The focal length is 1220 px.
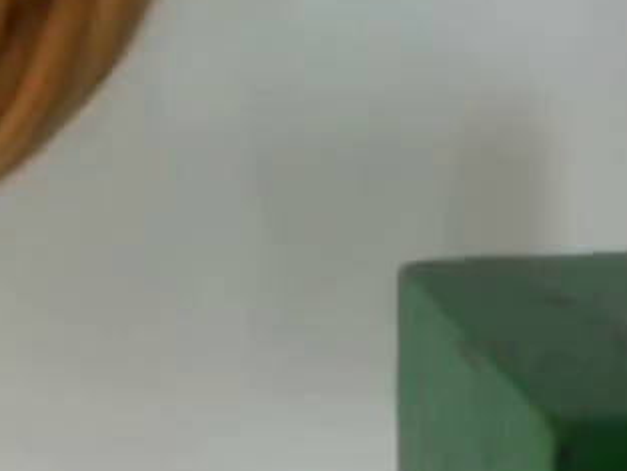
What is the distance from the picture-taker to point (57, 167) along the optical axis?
0.164 meters

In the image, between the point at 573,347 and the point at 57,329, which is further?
the point at 57,329

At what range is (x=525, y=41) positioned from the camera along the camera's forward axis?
0.569 ft

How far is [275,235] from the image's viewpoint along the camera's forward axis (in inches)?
6.78

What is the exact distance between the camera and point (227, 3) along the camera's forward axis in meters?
0.164

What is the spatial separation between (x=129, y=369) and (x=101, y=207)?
0.078 ft

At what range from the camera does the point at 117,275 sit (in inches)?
6.64

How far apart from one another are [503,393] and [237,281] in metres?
0.083

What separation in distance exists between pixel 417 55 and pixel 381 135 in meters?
0.012

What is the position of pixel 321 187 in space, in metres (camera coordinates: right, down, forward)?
(0.001, -0.007, 0.172)

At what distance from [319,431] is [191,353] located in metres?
0.023

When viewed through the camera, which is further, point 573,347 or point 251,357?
point 251,357

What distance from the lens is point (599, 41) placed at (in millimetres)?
176

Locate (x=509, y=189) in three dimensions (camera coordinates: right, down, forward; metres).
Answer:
(0.028, -0.007, 0.178)

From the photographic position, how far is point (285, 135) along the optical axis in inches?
6.67

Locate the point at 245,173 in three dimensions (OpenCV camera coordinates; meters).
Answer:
(-0.009, -0.009, 0.169)

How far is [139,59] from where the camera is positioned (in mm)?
163

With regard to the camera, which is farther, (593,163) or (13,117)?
(593,163)

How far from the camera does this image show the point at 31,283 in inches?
6.55
